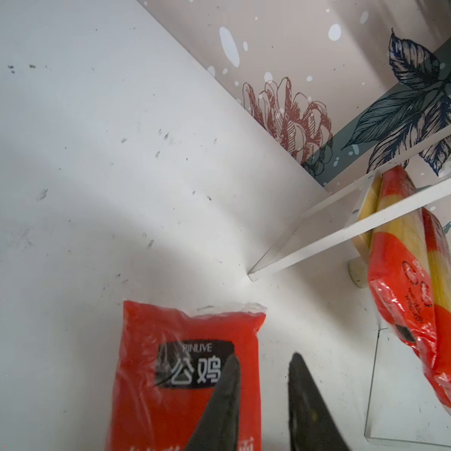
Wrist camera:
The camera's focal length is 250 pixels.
Q: Estimate the left/right move needed to align the gripper with the red spaghetti pack at column 176, row 348. Use a full sentence.
A: The left-right offset of the red spaghetti pack at column 176, row 348 with respect to the end effector is 47 millimetres left.
Q: How far ahead of the fingertips is the red spaghetti pack at column 176, row 348, measured along the gripper's pointing direction? Use a full sentence.
A: Measured along the approach axis, the fingertips are short of the red spaghetti pack at column 176, row 348 by 35 millimetres.
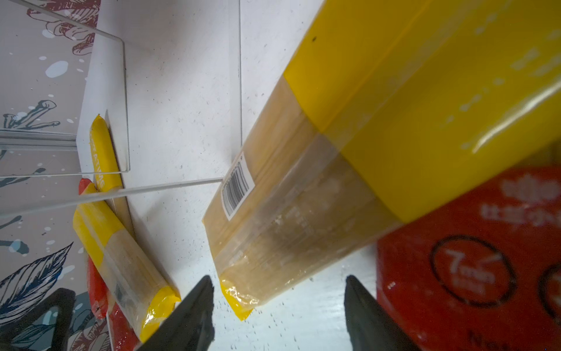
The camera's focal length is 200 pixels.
Q: Estimate the left/right move needed to align the gripper with the red pack at column 470, row 266. Use a full sentence.
A: The left-right offset of the red pack at column 470, row 266 with respect to the end effector is 65 millimetres right.
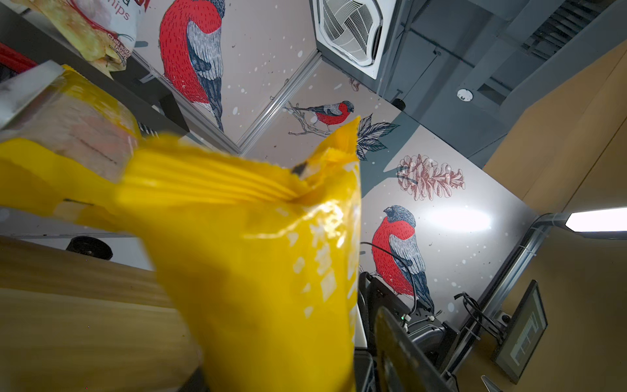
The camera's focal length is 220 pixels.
Q: Estimate the left/right move needed to align the gripper with the yellow bag at column 68, row 143. Use a full sentence.
A: The left-right offset of the yellow bag at column 68, row 143 with respect to the end effector is 131 millimetres left.
